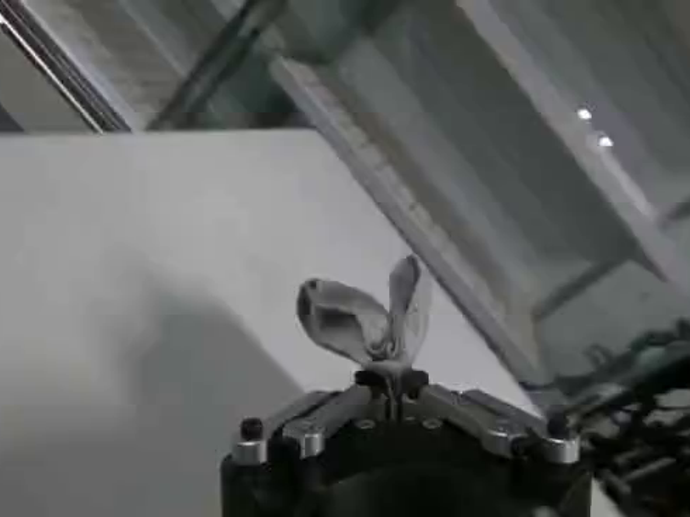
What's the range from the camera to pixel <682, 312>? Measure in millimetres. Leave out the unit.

885

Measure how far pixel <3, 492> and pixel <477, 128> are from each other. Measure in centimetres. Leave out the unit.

125.7

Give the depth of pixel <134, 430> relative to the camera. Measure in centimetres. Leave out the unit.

21.2

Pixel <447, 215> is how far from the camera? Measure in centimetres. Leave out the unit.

124.1

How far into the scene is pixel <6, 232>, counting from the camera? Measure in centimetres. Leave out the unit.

22.4

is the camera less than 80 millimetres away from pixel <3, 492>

No.

